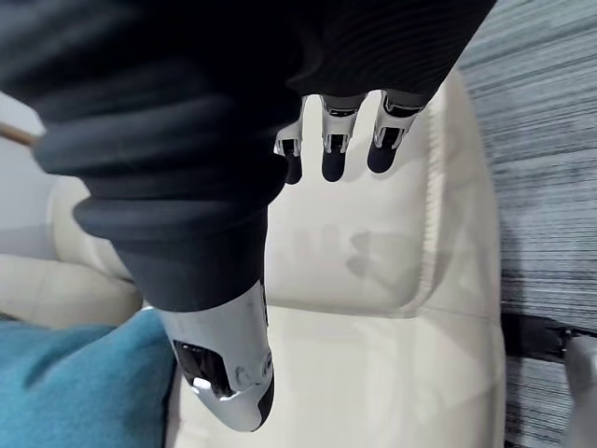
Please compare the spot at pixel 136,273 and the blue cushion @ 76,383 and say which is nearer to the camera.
spot at pixel 136,273
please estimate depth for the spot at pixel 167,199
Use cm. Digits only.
5
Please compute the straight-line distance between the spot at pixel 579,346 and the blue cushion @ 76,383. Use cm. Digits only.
68
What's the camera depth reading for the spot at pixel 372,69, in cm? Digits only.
7
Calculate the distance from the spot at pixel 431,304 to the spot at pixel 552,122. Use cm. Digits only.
54
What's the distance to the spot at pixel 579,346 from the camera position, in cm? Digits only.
41
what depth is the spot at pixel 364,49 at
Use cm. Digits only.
6
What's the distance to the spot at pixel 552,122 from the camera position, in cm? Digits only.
52
